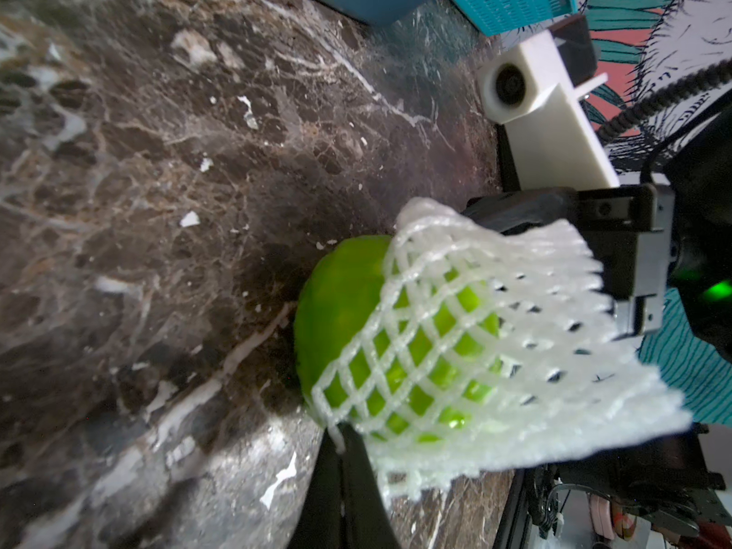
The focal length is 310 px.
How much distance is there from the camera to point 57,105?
0.072 meters

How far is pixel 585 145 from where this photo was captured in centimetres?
15.1

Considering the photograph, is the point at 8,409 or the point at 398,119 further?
the point at 398,119

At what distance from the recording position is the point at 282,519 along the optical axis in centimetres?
11.3

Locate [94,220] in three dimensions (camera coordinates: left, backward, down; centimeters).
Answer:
(7.3, -7.7, -1.4)

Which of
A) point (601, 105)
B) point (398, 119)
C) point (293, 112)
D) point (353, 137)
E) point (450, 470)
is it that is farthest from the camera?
point (601, 105)

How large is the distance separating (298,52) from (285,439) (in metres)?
0.164

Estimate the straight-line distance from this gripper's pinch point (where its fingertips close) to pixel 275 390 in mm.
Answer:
34

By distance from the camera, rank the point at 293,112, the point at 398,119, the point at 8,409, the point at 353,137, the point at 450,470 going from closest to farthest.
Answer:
the point at 8,409 → the point at 450,470 → the point at 293,112 → the point at 353,137 → the point at 398,119

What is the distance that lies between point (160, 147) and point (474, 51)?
45.2cm

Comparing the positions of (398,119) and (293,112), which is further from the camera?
(398,119)

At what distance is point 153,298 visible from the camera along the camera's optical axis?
0.282 ft

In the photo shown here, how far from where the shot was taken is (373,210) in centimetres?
18.3

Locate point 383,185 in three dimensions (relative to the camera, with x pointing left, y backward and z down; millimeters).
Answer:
(-10, -196, -53)

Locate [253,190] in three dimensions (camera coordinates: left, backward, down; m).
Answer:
(0.045, -0.118, -0.031)

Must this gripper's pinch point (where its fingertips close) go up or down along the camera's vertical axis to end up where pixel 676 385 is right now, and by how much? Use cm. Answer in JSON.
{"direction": "down", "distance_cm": 13.3}

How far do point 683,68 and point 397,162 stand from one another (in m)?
0.593

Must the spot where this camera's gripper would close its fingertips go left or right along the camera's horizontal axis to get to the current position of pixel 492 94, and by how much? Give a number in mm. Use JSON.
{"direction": "right", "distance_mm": 73}

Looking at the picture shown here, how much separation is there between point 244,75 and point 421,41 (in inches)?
8.50

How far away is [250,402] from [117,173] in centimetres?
8.0

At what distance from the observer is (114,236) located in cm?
8.0

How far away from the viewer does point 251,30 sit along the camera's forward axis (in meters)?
0.125

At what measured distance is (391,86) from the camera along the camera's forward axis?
0.718ft

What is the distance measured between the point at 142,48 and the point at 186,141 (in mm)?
28

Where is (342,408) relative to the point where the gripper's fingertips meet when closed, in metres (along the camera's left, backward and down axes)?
(-0.001, 0.006, -0.012)

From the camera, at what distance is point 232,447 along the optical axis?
0.331 feet

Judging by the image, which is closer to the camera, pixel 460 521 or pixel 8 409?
pixel 8 409
